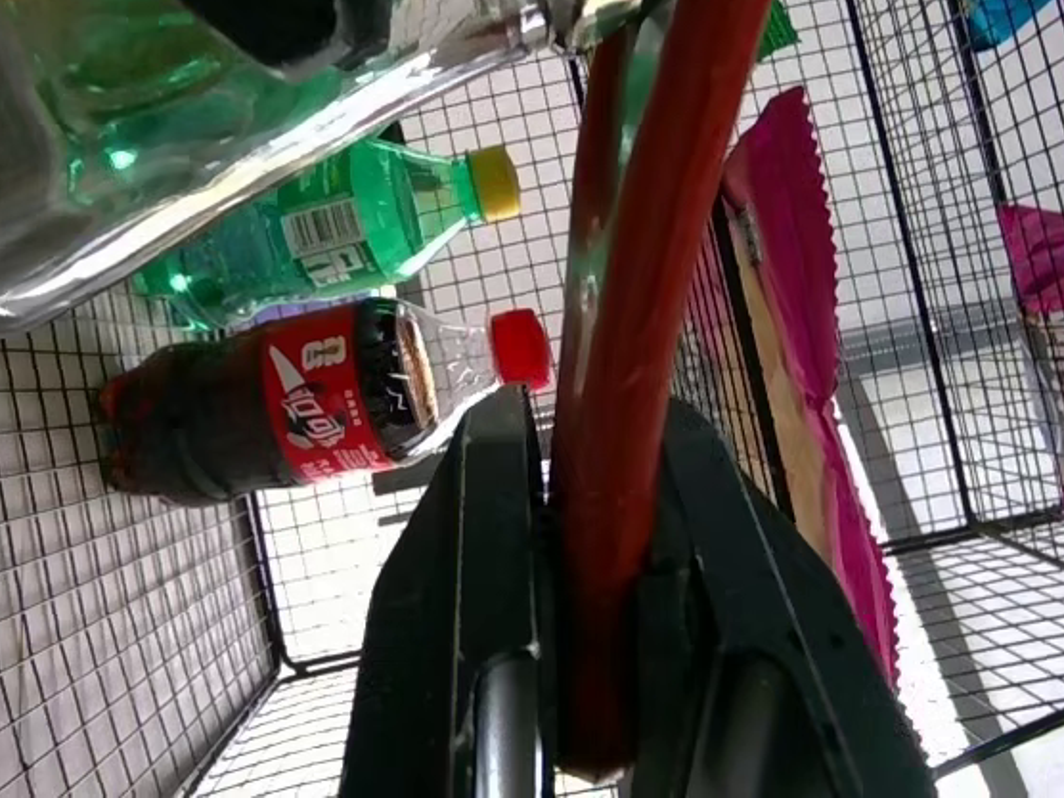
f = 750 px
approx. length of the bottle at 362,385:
15 cm.
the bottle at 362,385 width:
5 cm.
